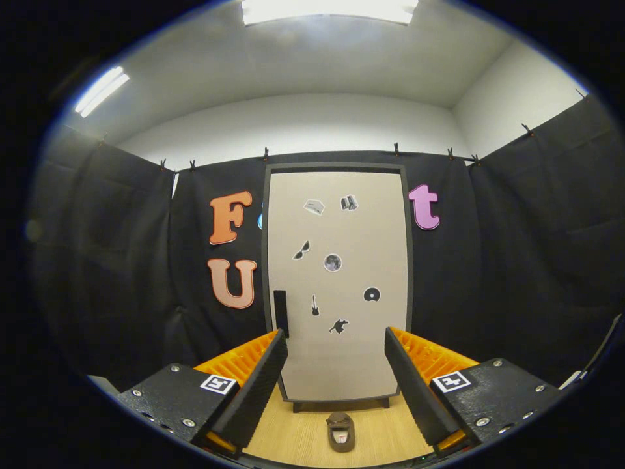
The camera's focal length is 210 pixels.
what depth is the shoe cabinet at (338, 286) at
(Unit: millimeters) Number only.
475

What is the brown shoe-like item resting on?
It is resting on the light wooden surface.

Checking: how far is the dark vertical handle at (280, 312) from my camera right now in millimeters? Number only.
458

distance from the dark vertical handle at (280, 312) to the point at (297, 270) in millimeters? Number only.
121

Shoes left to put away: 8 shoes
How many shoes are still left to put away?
There are 8 shoes left to put away.

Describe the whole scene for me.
A pale cabinet-like panel with a dark frame and several black-and-white stickers stands in front of black curtains. Colourful letters hang on the curtains, and a brown shoe-like item lies on the wooden surface in front. Two gripper fingers with orange parts reach in from the lower edges.

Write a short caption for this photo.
A robot gripper faces a stickered, pale-fronted cabinet surrounded by black curtains.

